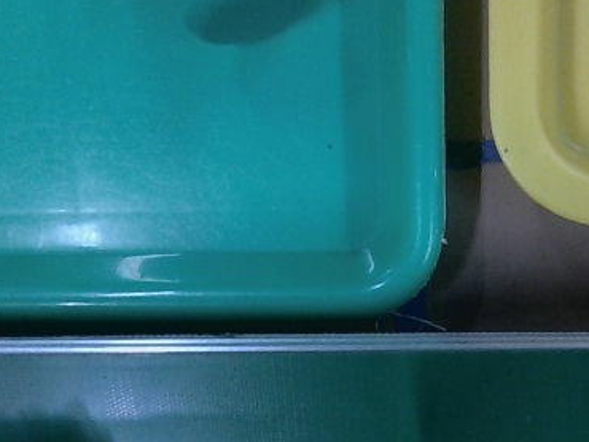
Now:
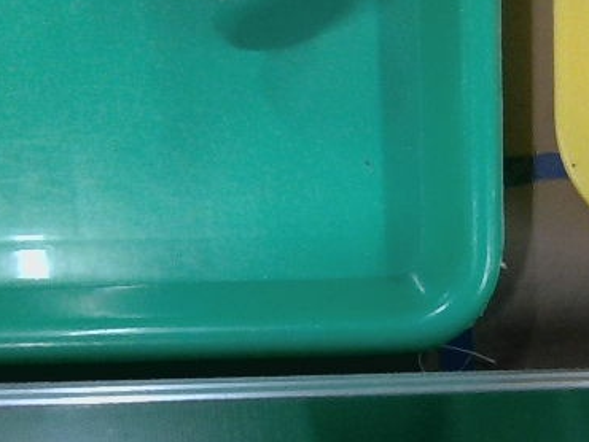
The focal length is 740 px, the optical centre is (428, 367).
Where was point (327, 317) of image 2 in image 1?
[287, 285]
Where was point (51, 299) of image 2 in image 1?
[55, 265]
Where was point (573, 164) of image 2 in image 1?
[506, 149]
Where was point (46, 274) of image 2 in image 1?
[50, 243]
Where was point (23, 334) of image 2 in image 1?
[22, 295]
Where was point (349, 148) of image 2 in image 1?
[313, 133]
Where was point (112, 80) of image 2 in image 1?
[103, 70]
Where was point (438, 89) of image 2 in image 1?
[391, 80]
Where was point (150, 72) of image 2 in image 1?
[137, 63]
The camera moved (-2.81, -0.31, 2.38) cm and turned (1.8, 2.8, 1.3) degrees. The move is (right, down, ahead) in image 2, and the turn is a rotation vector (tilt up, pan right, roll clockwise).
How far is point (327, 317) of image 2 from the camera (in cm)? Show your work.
Same point in image 1: (287, 285)
Lens distortion: small
Without the rotation = (287, 285) rotated by (-1.8, -2.8, -1.3) degrees = (248, 311)
Disparity in x = 248 - 327 = -79 px
Pixels from centre = 248 - 428 = -180 px
Depth = (focal length * move right - pixels from centre * move ahead) / disparity = (740 * (-2.81) - (-180) * 2.38) / (-79) = (-2079.4 - (-428.4)) / (-79) = -1651 / (-79) = 20.9 cm
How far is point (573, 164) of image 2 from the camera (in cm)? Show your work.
Same point in image 1: (506, 149)
Lens distortion: small
Without the rotation = (506, 149) rotated by (-1.8, -2.8, -1.3) degrees = (464, 174)
Disparity in x = 464 - 573 = -109 px
Pixels from centre = 464 - 428 = 36 px
Depth = (focal length * move right - pixels from centre * move ahead) / disparity = (740 * (-2.81) - 36 * 2.38) / (-109) = (-2079.4 - 85.68) / (-109) = -2165.08 / (-109) = 19.9 cm
